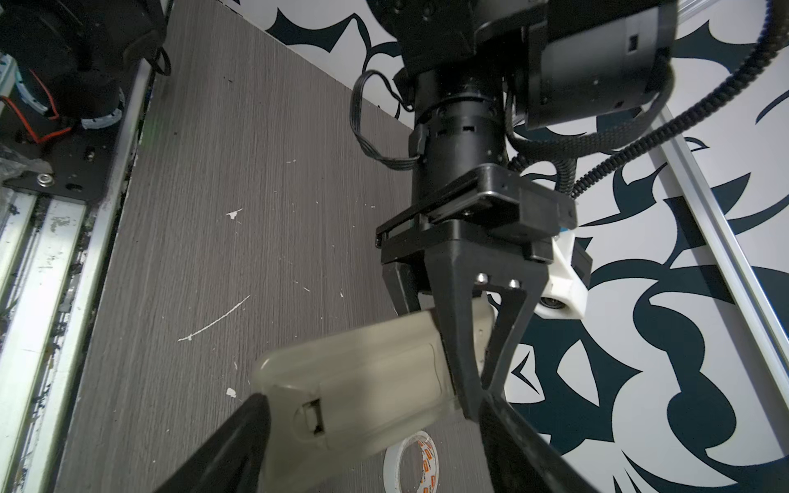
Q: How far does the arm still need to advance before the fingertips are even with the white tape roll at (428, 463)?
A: ~6.9in
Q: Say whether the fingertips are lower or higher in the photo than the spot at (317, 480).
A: higher
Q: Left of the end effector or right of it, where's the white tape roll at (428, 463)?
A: right
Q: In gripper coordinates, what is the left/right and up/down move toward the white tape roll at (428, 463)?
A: 3.3in to the right, 14.7in down
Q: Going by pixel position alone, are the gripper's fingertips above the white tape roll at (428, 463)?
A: yes
